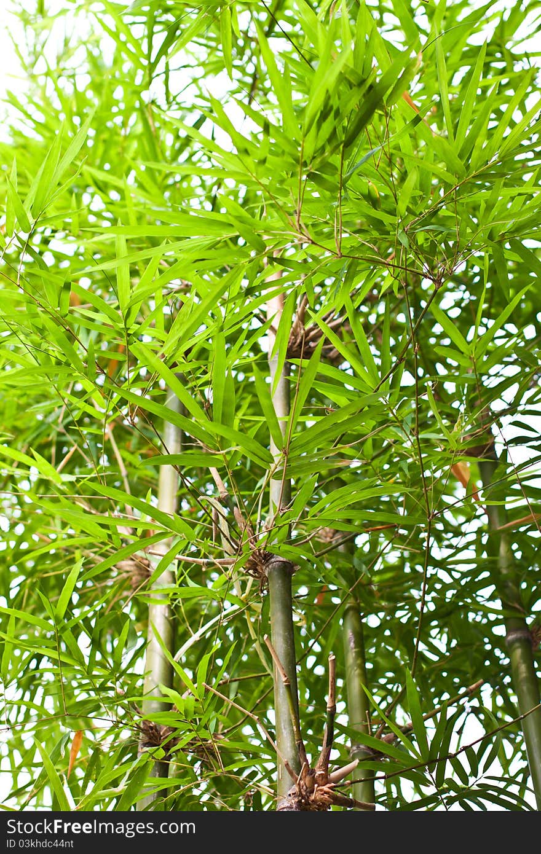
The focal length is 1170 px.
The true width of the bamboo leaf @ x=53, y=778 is 0.02m.
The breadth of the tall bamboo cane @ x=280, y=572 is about 0.05m.
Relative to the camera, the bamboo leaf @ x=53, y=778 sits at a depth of 2.10m.
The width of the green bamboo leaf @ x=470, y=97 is 0.02m.
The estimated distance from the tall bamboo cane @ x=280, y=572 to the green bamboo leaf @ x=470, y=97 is 0.94m.
